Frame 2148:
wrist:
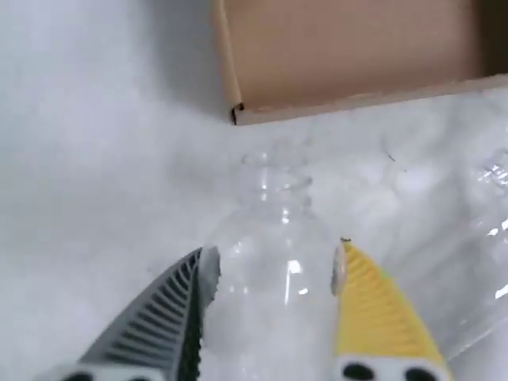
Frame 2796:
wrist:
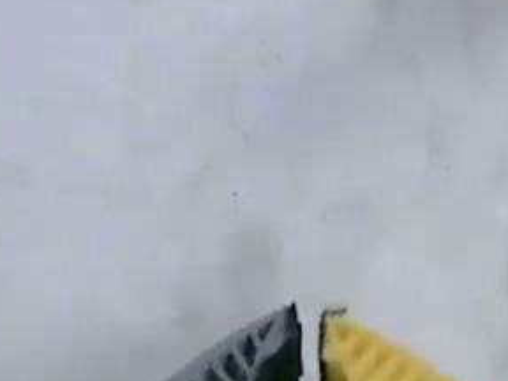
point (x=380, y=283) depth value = 16cm.
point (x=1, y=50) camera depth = 20cm.
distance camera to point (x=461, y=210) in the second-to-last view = 19cm.
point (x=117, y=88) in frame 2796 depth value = 19cm.
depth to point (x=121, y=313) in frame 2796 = 17cm.
